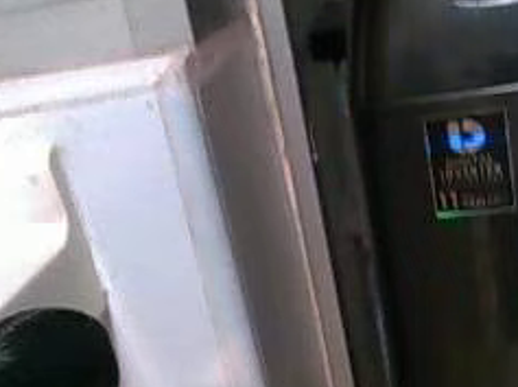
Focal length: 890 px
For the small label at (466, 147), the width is 0.043 meters.
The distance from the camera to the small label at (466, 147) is 0.463 meters.
